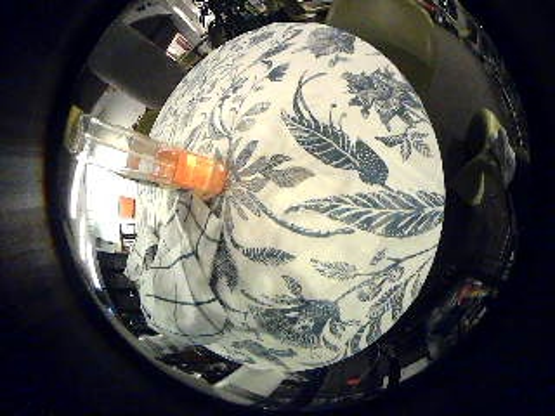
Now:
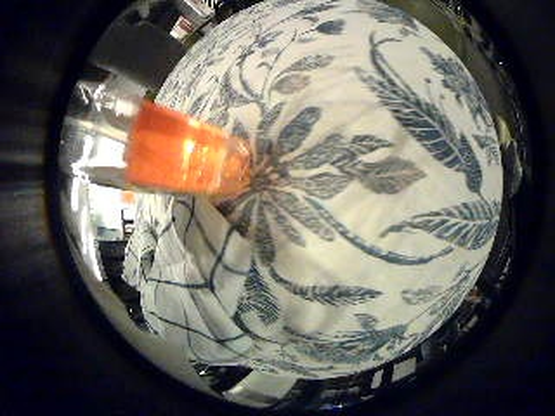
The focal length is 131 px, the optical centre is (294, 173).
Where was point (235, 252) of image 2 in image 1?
[212, 226]
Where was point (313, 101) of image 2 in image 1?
[256, 135]
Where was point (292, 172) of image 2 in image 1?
[241, 178]
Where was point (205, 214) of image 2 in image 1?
[197, 206]
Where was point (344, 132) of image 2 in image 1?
[268, 153]
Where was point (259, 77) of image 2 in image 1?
[230, 118]
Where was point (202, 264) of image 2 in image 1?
[192, 238]
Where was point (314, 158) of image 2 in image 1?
[252, 170]
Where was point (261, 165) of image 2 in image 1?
[228, 175]
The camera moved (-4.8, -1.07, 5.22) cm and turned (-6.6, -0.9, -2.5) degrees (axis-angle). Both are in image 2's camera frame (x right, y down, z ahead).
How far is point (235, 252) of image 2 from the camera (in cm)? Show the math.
Match in image 1: (212, 226)
Lens distortion: too large to triangulate
Estimated depth ≈ 6.6 cm
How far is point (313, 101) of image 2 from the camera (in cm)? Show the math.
Match in image 1: (256, 135)
Lens distortion: too large to triangulate
Estimated depth ≈ 7.2 cm
